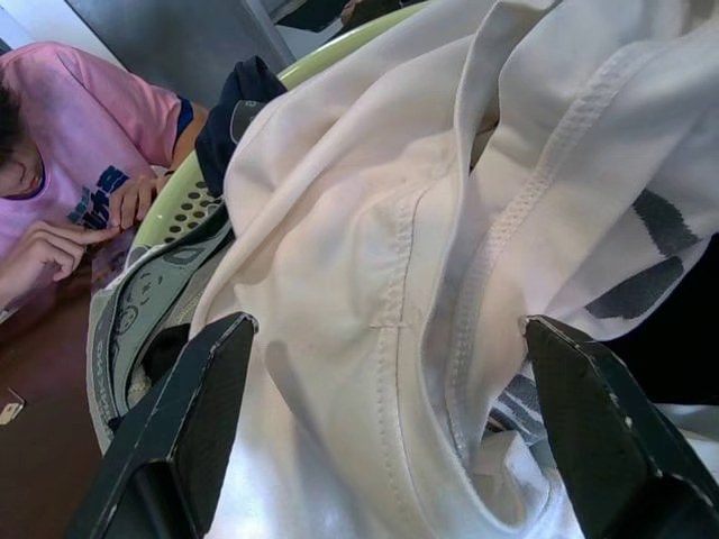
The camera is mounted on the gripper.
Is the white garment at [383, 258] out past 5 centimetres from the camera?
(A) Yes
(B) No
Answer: A
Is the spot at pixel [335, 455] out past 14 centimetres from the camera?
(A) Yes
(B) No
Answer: B
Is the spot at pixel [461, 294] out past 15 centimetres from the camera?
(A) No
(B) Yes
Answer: A
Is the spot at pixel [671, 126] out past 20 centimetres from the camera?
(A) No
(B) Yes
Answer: A
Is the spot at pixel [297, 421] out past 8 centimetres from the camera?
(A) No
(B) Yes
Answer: B
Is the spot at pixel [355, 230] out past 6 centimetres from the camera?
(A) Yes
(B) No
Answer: A
